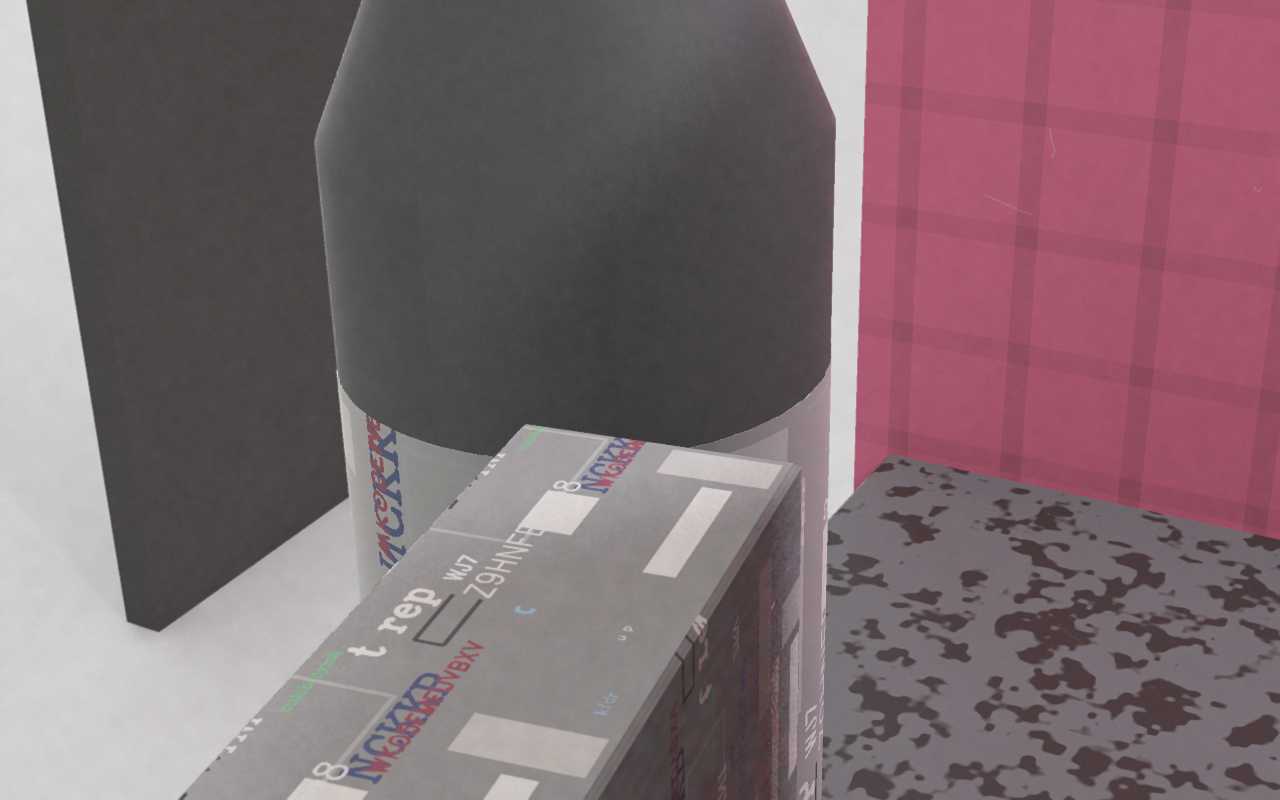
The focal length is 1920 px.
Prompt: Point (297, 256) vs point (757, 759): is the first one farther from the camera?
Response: yes

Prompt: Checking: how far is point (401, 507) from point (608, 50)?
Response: roughly 75mm

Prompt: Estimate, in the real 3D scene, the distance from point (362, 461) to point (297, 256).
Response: roughly 1867mm

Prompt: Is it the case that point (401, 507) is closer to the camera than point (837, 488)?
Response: yes

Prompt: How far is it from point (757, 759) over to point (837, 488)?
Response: roughly 2085mm

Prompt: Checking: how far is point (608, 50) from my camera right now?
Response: roughly 247mm

